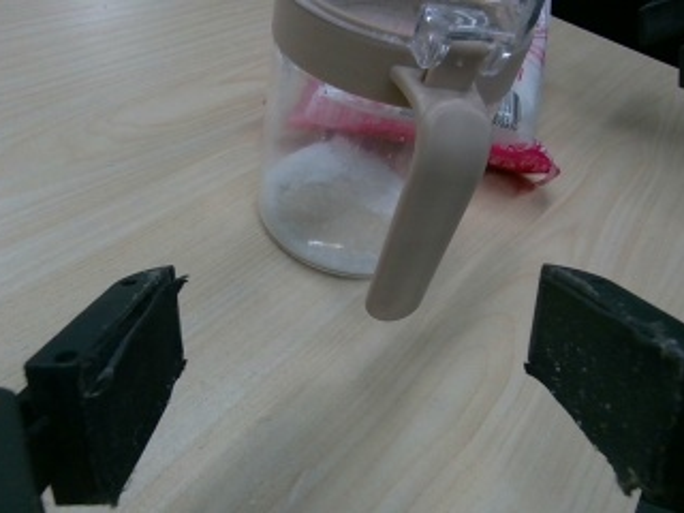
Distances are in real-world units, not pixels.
Could you work out the distance between the spot at (531,240) and the spot at (197,490)?
=> Around 18.1 cm
Work out how far the spot at (146,266) is from the camera's viewpoint.
=> Around 16.8 cm
From where this photo was taken, how far away is the spot at (287,475)?
=> Around 12.8 cm
